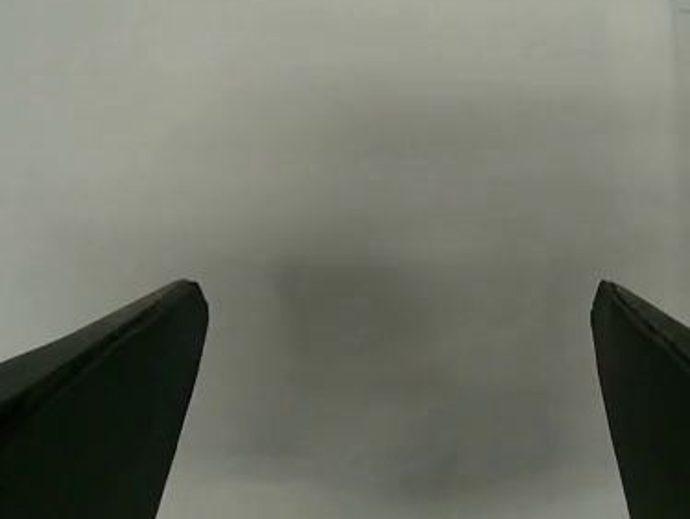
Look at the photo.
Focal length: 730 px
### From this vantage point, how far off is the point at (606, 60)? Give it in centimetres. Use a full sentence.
The distance from the camera to the point at (606, 60) is 19.4 centimetres.

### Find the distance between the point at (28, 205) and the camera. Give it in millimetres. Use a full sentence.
Seen from the camera, the point at (28, 205) lies at a depth of 213 millimetres.

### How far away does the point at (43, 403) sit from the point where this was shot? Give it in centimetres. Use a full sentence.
Measured from the camera, the point at (43, 403) is 9.3 centimetres away.

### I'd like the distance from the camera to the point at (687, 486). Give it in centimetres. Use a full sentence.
The range from the camera to the point at (687, 486) is 9.5 centimetres.

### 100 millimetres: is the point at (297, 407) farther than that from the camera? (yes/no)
Yes.

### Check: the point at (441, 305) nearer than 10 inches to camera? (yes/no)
Yes.

